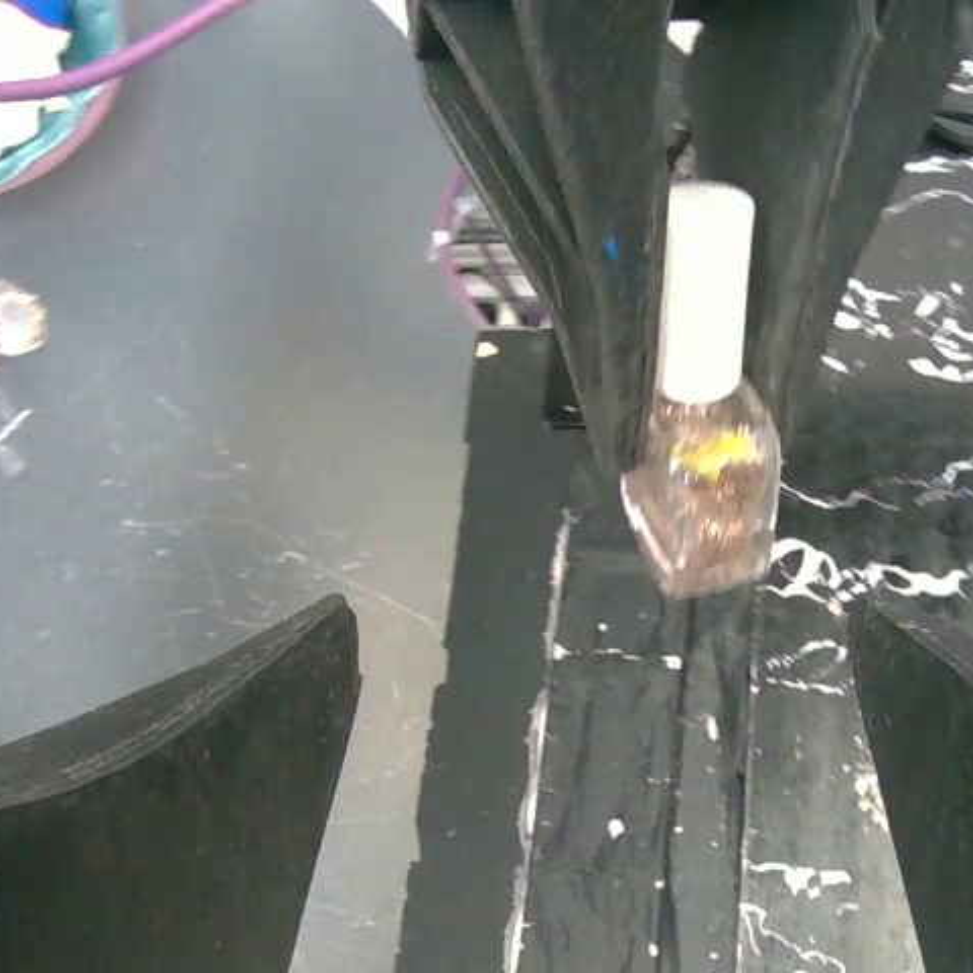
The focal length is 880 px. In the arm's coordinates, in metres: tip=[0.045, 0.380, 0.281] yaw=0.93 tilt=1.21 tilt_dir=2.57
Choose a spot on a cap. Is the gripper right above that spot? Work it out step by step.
Cap: pixel (710, 207)
Spot straight below the gripper: (711, 721)
Error right in the image ≈ 0.028 m
Error up in the image ≈ 0.052 m
Image right, in the arm's axes = (cos(yaw), sin(yaw)) = (cos(0.93), sin(0.93)) = (0.598, 0.802)
Image up, in the arm's axes = (-sin(yaw), cos(yaw)) = (-0.802, 0.598)
Move = error right × image right + error up × image up = 0.028 × (0.598, 0.802) + 0.052 × (-0.802, 0.598) = (-0.025, 0.054) m
New position = tip + move = (0.045, 0.380) + (-0.025, 0.054) = (0.020, 0.434) m
Length of the move = √((-0.025)² + 0.054²) = 0.060 m
Lined up (within 0.02 m)? 0.060 ≥ 0.02, so no
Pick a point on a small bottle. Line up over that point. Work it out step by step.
Small bottle: pixel (704, 481)
Spot straight below the gripper: (711, 721)
Error right in the image ≈ 0.023 m
Error up in the image ≈ 0.016 m
Image right, in the arm's axes = (cos(yaw), sin(yaw)) = (cos(0.93), sin(0.93)) = (0.598, 0.802)
Image up, in the arm's axes = (-sin(yaw), cos(yaw)) = (-0.802, 0.598)
Move = error right × image right + error up × image up = 0.023 × (0.598, 0.802) + 0.016 × (-0.802, 0.598) = (0.001, 0.028) m
New position = tip + move = (0.045, 0.380) + (0.001, 0.028) = (0.046, 0.408) m
Length of the move = √(0.001² + 0.028²) = 0.028 m
Already lined up (within 0.02 m)? 0.028 ≥ 0.02, so no
